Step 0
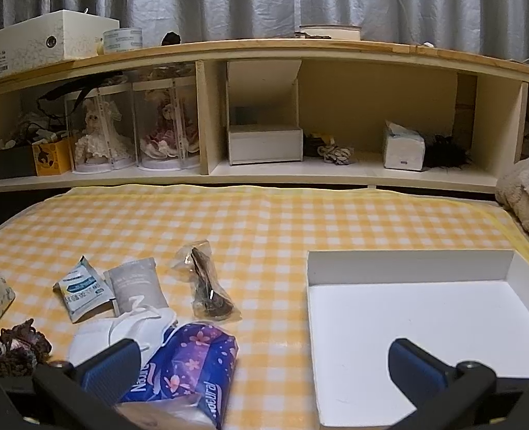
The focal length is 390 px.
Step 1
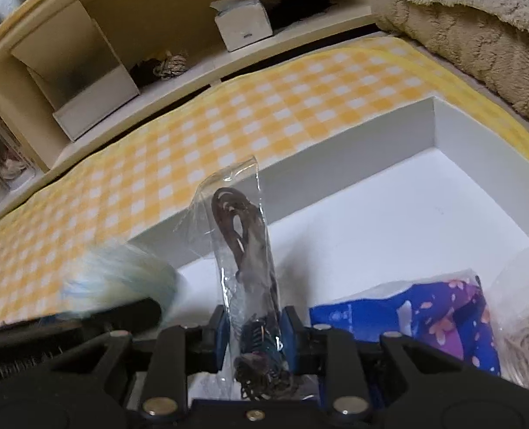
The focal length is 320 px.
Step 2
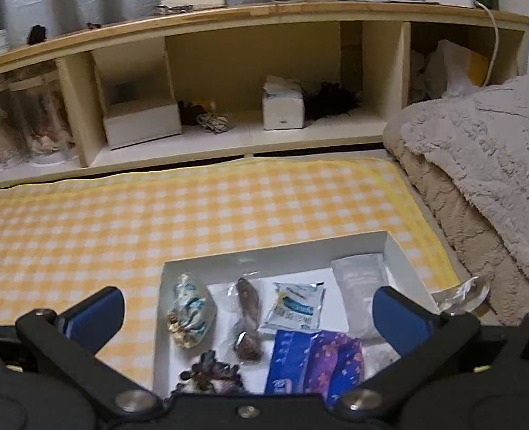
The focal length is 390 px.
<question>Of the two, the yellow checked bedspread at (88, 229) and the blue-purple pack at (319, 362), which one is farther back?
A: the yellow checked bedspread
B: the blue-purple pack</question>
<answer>A</answer>
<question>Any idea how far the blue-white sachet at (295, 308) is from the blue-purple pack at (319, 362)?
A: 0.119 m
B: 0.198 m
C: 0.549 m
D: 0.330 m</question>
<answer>A</answer>
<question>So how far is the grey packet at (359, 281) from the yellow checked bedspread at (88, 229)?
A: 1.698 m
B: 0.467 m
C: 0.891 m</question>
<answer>B</answer>
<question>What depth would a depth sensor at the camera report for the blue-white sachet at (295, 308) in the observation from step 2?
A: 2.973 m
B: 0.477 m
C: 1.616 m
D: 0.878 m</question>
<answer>B</answer>
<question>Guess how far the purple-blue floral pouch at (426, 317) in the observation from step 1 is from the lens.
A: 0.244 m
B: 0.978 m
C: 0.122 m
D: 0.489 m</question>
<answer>C</answer>
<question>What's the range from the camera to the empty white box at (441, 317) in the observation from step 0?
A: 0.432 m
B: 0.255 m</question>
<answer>A</answer>
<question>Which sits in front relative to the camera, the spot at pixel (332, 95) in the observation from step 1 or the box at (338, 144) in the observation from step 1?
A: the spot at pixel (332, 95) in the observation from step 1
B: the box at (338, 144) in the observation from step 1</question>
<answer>B</answer>
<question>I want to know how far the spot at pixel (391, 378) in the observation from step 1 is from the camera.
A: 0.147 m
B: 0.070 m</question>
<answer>B</answer>
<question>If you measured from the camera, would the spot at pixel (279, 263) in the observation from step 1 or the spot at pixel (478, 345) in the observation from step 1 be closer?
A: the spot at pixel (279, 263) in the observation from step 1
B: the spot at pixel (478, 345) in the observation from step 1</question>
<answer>B</answer>
